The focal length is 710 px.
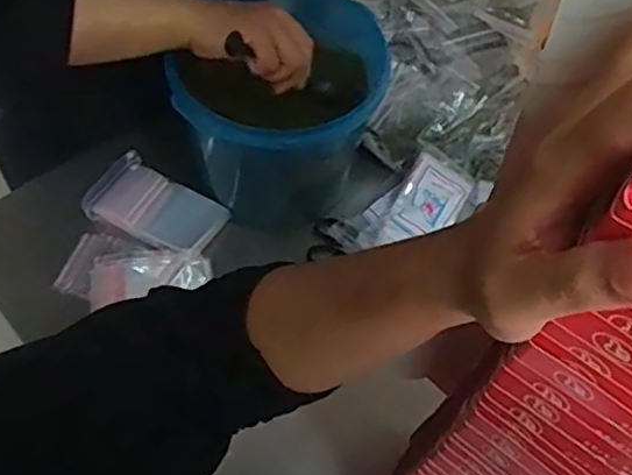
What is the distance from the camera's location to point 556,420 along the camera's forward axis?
31.2 cm

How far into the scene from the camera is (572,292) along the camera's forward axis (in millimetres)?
193

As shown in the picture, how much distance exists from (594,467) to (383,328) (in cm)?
11.3

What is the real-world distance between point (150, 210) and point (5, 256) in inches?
7.72

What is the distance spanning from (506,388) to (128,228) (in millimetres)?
505

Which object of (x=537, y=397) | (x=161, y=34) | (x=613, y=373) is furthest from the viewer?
(x=161, y=34)

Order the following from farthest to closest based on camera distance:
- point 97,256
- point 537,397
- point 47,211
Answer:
point 47,211, point 97,256, point 537,397

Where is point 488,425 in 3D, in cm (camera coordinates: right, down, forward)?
(8.6, 9.4, 35.7)

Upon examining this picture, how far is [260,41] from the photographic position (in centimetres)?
59.2

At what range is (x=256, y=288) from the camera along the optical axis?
38.3 cm

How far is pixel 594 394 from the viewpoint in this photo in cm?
27.1

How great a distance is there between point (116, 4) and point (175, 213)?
25.1 centimetres

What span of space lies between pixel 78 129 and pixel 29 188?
0.697 feet

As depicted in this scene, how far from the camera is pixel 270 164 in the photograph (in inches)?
28.65

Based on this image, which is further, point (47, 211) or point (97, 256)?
point (47, 211)

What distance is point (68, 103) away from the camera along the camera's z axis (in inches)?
37.43

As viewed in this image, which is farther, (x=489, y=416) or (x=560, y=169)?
(x=489, y=416)

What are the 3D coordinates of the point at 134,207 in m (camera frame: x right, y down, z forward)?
(-0.191, -0.031, 0.746)

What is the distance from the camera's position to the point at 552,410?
308 mm

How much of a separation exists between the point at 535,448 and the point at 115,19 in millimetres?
427

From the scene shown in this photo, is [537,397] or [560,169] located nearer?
[560,169]

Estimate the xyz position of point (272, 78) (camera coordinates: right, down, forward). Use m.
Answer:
(-0.038, -0.140, 0.624)

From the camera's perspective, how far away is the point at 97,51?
558mm
